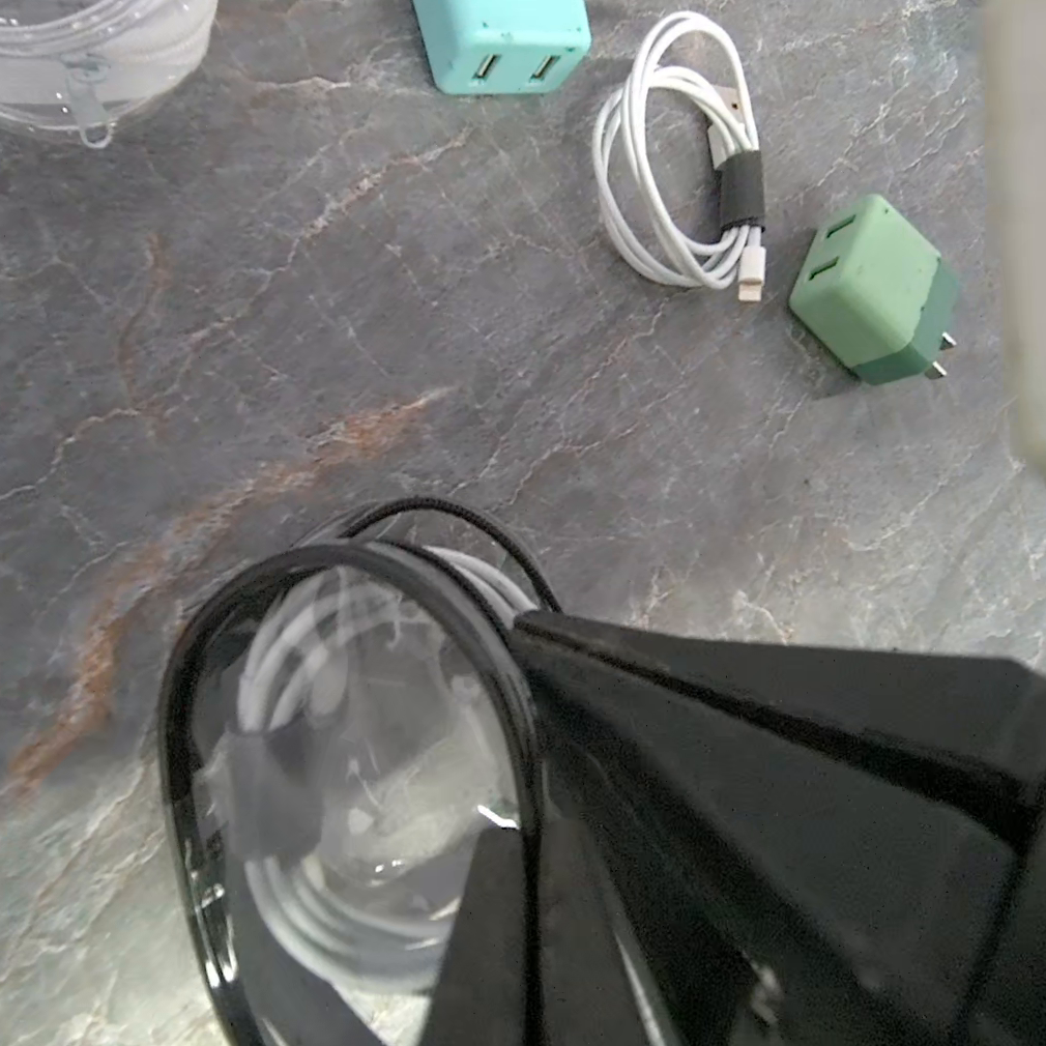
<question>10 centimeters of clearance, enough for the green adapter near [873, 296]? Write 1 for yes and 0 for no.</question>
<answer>1</answer>
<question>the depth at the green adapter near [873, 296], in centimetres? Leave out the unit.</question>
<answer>22.2</answer>
